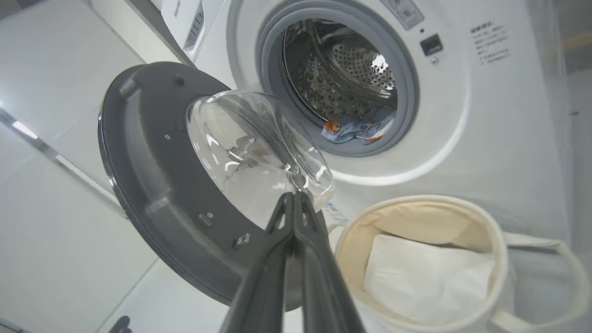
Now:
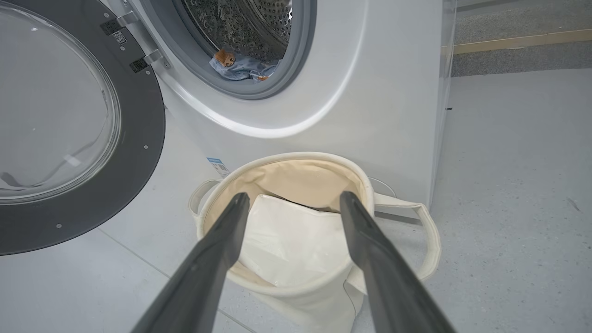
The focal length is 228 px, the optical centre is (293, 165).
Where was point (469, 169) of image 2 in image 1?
out of view
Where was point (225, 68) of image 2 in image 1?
[335, 135]
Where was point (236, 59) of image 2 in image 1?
[341, 125]
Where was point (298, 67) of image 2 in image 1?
[404, 131]
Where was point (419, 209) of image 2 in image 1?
[558, 246]
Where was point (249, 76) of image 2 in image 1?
[355, 137]
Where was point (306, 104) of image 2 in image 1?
[415, 157]
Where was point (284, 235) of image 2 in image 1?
[410, 272]
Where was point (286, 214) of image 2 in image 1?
[408, 252]
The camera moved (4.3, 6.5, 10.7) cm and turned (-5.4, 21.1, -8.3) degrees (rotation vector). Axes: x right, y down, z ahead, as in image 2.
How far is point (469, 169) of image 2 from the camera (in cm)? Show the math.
Match in image 1: out of view, so can't triangulate
Depth: about 51.4 cm
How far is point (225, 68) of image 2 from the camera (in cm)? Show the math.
Match in image 1: (335, 135)
Lens distortion: small
Corrected for the turn = (335, 135) rotated by (5.4, -21.1, 8.3) degrees = (256, 113)
Parallax in y = 113 - 68 = 45 px
Pixels from centre = 113 - 165 = -52 px
Depth = (focal length * move down - pixels from centre * move ahead) / parallax = (228 * 6.5 - (-52) * 10.7) / 45 = (1482 - (-556.4)) / 45 = 2038.4 / 45 = 45.3 cm
